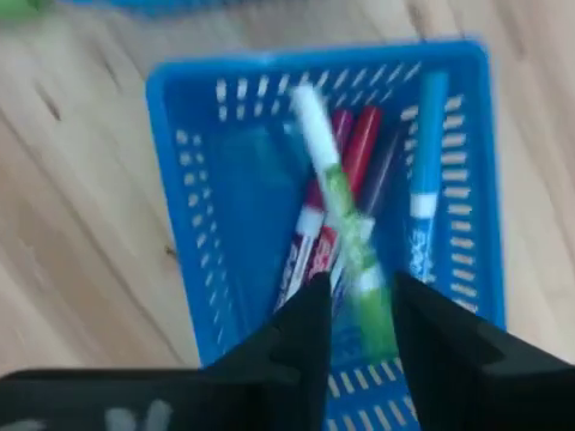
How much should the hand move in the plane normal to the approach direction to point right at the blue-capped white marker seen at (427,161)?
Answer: Right: 3.1 cm, up: 2.2 cm.
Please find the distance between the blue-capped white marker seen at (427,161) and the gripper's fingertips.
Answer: 7.0 cm.
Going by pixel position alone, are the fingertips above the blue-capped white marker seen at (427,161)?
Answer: No.
